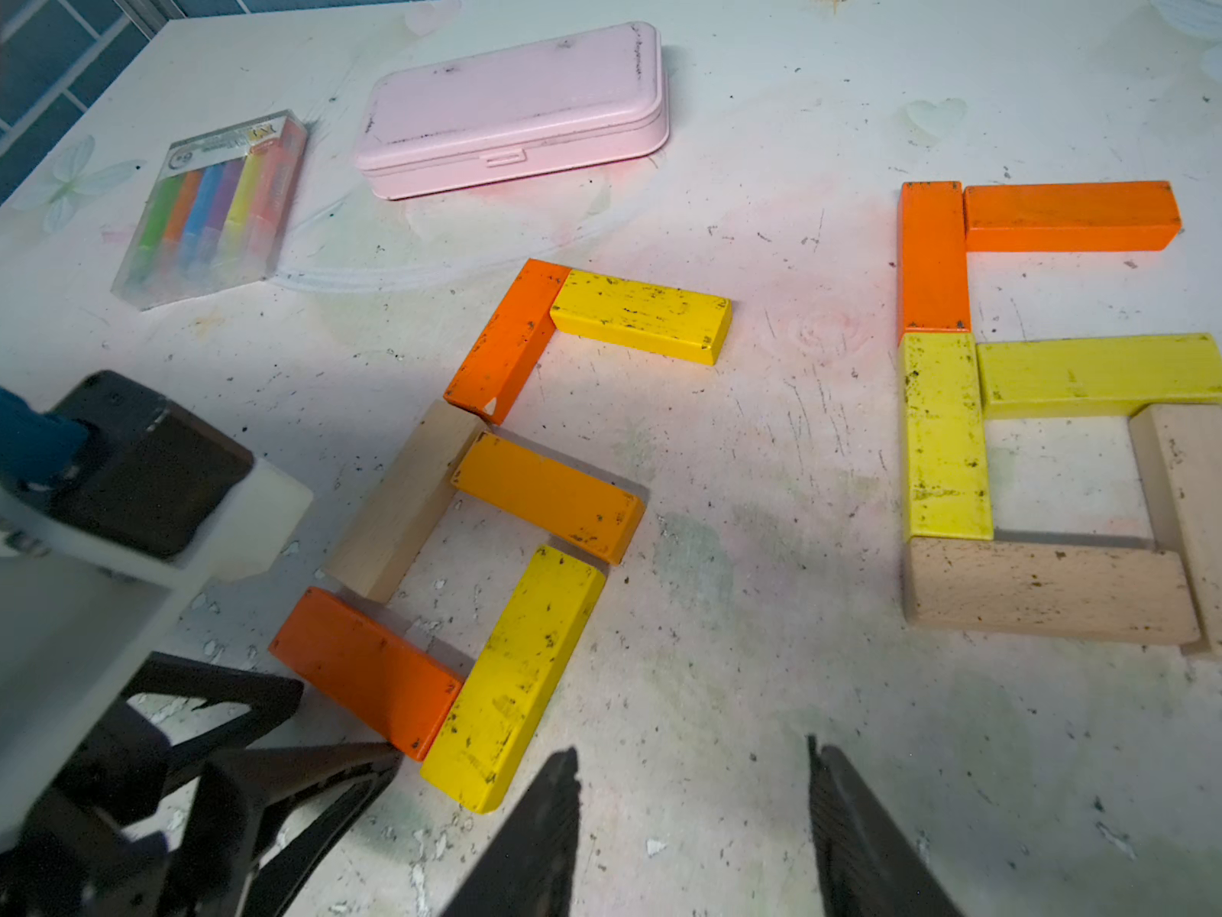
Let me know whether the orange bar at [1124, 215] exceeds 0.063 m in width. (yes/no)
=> No.
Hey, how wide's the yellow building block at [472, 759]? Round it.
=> 0.03 m.
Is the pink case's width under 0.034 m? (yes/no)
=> No.
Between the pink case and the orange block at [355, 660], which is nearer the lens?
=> The orange block.
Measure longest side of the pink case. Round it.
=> 0.20 m.
